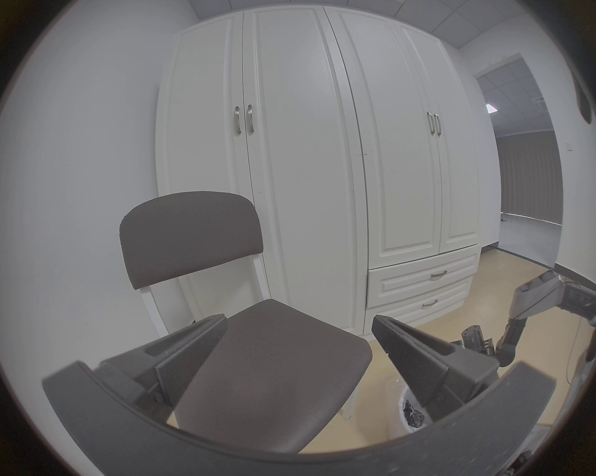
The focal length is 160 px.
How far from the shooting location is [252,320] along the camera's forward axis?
410 mm

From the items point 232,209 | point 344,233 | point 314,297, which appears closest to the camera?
point 232,209

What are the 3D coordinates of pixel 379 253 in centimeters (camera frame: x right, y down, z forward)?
(32.8, 5.8, 60.2)

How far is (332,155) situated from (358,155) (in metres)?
0.094

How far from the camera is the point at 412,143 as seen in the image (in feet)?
1.656

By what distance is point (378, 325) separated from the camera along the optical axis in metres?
0.083

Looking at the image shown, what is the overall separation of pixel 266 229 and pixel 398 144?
606 millimetres

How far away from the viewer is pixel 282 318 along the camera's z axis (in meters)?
0.414

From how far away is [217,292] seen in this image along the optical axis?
1.984ft

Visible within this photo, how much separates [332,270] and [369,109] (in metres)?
0.642

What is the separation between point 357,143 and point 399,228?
0.366m

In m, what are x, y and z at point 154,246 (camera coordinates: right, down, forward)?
(-0.330, 0.018, 0.294)

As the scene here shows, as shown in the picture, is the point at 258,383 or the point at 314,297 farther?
the point at 314,297

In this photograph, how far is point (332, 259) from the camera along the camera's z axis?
0.599 meters

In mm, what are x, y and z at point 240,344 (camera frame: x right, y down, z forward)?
(-134, 249, 324)

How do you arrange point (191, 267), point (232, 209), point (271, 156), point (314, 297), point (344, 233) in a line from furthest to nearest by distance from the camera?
1. point (314, 297)
2. point (344, 233)
3. point (271, 156)
4. point (232, 209)
5. point (191, 267)

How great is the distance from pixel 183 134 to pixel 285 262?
0.632m

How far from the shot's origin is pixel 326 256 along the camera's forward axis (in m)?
0.595

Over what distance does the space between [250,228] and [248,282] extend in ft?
0.786

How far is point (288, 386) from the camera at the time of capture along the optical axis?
8.55 inches

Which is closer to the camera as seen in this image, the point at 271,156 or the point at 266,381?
the point at 266,381

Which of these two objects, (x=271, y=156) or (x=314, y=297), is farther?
(x=314, y=297)

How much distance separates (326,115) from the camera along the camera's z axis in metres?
0.477
